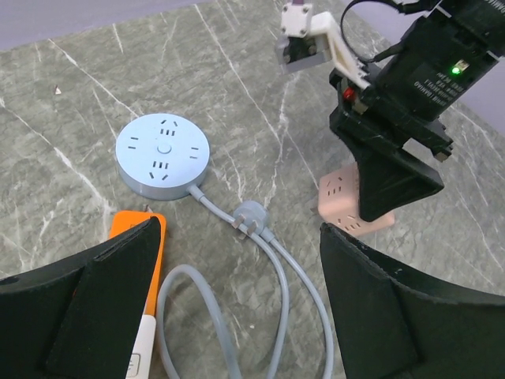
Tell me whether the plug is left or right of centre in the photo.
right
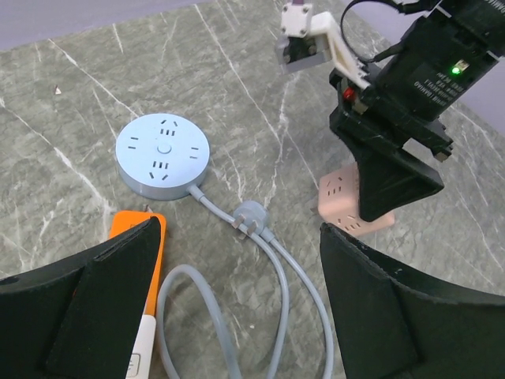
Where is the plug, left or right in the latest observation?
right
